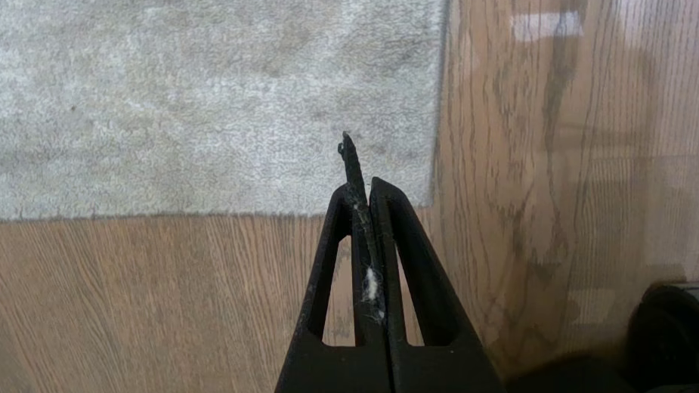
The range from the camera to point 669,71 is 45.3 centimeters.
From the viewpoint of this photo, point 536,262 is 52.1 centimeters away.
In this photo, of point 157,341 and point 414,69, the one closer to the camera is point 414,69.
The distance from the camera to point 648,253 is 51.9 centimeters.
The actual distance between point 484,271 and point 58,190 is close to 44.2 centimeters.
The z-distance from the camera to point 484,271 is 52.4 centimeters.
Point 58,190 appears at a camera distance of 47.4 centimeters.
